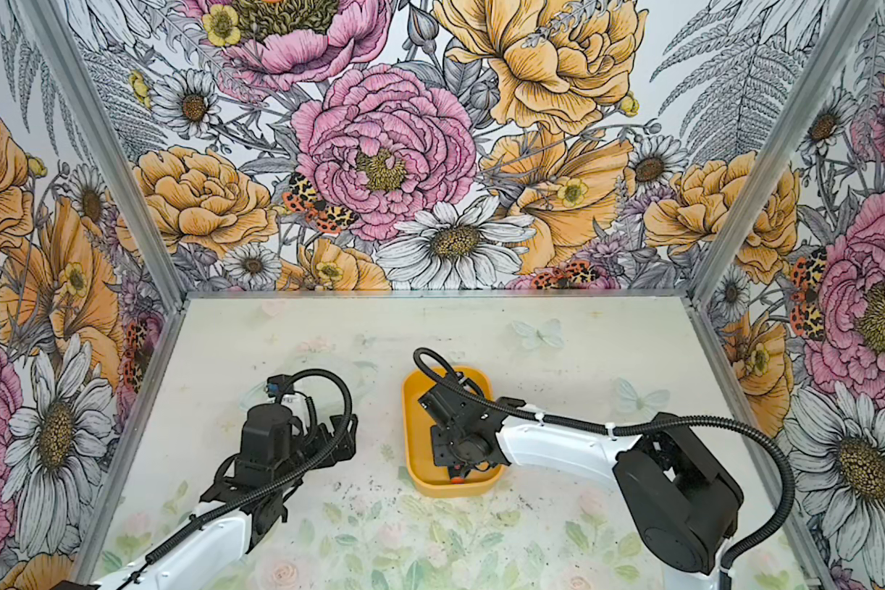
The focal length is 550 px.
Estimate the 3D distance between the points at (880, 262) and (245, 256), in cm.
112.6
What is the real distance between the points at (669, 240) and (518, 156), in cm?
40.2
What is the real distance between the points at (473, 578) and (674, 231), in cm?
81.4
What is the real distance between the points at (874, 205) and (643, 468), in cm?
63.9
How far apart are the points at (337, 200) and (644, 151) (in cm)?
58.9
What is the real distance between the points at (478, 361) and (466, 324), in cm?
11.0
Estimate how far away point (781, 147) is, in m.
0.975
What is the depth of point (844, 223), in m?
0.863
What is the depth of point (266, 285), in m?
1.270
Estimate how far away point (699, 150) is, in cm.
101.7
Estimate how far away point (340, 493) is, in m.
0.939
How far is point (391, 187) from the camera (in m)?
1.067
